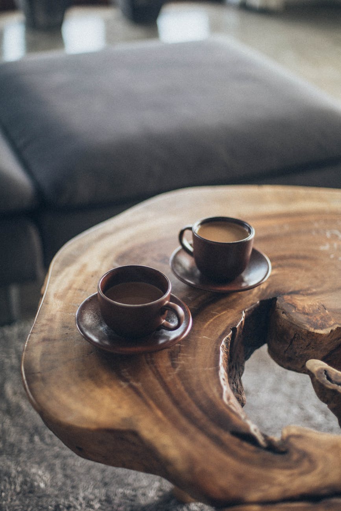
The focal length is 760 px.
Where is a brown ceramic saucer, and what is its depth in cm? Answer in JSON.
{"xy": [124, 344], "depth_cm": 93.6}
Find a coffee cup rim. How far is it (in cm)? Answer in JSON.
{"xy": [136, 267], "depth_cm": 97.2}
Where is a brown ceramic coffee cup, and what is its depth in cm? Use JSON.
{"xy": [137, 300], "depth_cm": 95.3}
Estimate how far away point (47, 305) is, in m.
1.027
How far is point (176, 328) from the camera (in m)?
0.945
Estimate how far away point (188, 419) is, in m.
0.869
